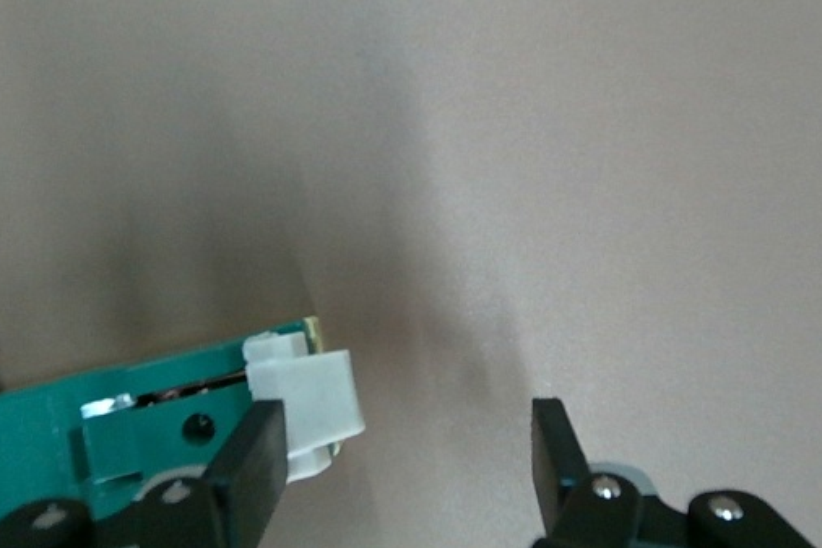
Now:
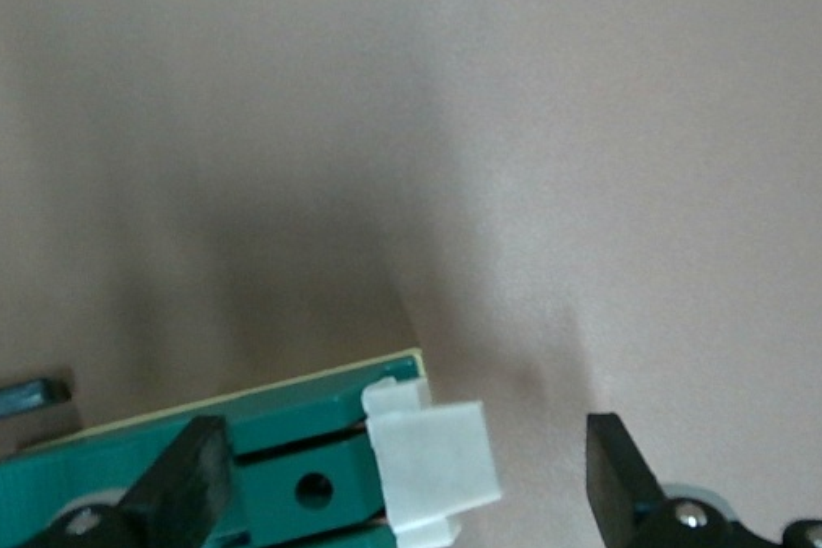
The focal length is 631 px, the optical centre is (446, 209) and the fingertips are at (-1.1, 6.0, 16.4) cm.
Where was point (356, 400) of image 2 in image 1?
[238, 350]
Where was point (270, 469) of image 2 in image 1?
[160, 410]
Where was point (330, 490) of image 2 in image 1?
[212, 429]
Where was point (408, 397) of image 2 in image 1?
[284, 347]
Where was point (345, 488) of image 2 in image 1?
[225, 427]
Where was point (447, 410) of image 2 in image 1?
[316, 357]
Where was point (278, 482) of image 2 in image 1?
[167, 421]
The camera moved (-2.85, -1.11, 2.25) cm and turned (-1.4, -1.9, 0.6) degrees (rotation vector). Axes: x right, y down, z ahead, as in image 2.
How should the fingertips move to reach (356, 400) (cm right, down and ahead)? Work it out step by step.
In image 1: (238, 350)
Lens distortion: small
Corrected for the turn = (238, 350) rotated by (1.4, 1.9, -0.6) degrees = (263, 335)
Parallax in x = 263 − 356 = -93 px
Pixels from centre = 263 − 446 = -183 px
Depth = (focal length × move right − pixels from centre × move ahead) / parallax = (631 × (-2.85) − (-183) × 2.25) / (-93) = (-1798.35 − (-411.75)) / (-93) = -1386.6 / (-93) = 14.9 cm
Right of the camera = (x − centre x) × depth / focal length = (356 − 446) × 14.9 / 631 = -2.1 cm
Down from the camera = (y − centre y) × depth / focal length = (400 − 209) × 14.9 / 631 = 4.5 cm
Offset = (right, down, depth) − fingertips = (-2.1, 4.5, 14.9) − (-1.1, 6.0, 16.4) = (-1.0, -1.5, -1.5) cm
Would the fingertips close on that exact spot? maybe
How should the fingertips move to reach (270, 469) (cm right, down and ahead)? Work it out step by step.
In image 1: (160, 410)
Lens distortion: small
Corrected for the turn = (160, 410) rotated by (1.4, 1.9, -0.6) degrees = (189, 393)
Parallax in x = 189 − 270 = -81 px
Pixels from centre = 189 − 446 = -257 px
Depth = (focal length × move right − pixels from centre × move ahead) / parallax = (631 × (-2.85) − (-257) × 2.25) / (-81) = (-1798.35 − (-578.25)) / (-81) = -1220.1 / (-81) = 15.1 cm
Right of the camera = (x − centre x) × depth / focal length = (270 − 446) × 15.1 / 631 = -4.2 cm
Down from the camera = (y − centre y) × depth / focal length = (469 − 209) × 15.1 / 631 = 6.2 cm
Offset = (right, down, depth) − fingertips = (-4.2, 6.2, 15.1) − (-1.1, 6.0, 16.4) = (-3.1, 0.2, -1.3) cm
Would the fingertips close on that exact spot? maybe
